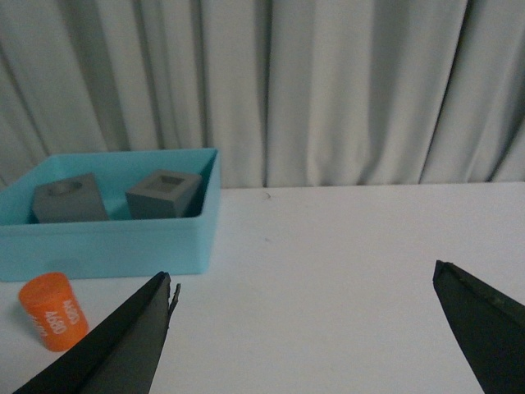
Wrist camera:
**Question:** 900mm forward along the gripper axis — would that still leave it short of the square-recess cube at x=162, y=196?
**Answer:** no

**Question:** So is the square-recess cube at x=162, y=196 left of the fingers, or right of them?
**Answer:** From what I can see, left.

